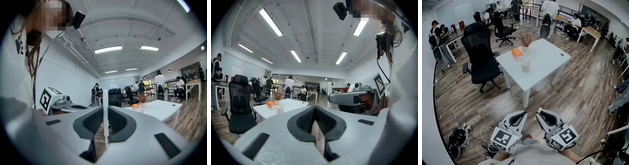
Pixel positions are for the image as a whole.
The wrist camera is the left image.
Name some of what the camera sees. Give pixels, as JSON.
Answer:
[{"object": "white toothbrush", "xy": [105, 106]}]

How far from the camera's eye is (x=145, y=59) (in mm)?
3662

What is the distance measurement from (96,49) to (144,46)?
222.1 cm

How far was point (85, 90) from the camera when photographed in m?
3.20

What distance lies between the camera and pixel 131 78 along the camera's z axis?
5.03m

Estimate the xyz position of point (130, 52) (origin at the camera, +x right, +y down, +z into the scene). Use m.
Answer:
(2.015, -2.305, 3.190)

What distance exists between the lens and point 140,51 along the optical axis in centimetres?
293.0

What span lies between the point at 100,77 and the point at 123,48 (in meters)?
3.79

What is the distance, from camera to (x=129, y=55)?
3.58 m

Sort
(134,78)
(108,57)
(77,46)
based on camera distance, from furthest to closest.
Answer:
(134,78)
(108,57)
(77,46)

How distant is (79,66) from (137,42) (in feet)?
12.88

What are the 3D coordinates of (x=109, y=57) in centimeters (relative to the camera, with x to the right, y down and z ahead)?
(43.7, -202.2, 376.8)

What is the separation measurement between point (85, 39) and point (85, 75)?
244.9cm

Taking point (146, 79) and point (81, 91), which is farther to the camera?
point (146, 79)

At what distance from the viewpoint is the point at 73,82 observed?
222.2 cm

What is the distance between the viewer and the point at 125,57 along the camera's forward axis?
3.93 m

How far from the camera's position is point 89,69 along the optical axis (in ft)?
11.26

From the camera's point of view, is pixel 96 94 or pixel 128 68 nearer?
pixel 96 94
